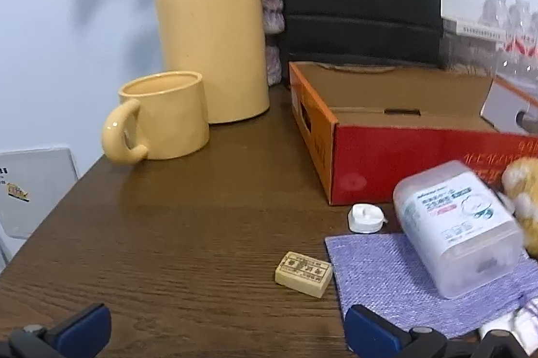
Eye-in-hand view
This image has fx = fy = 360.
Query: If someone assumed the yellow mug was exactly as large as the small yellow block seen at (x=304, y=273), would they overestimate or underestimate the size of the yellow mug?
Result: Underestimate
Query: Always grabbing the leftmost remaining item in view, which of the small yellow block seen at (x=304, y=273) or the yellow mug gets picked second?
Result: The small yellow block
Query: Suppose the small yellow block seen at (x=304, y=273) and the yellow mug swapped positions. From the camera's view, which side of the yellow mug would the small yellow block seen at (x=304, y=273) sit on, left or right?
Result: Left
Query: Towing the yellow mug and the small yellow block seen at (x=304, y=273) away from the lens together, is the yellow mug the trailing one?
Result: No
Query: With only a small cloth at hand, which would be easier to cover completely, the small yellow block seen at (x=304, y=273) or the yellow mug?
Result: The small yellow block
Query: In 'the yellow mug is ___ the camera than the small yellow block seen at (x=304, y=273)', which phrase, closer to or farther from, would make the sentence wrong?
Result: Closer to
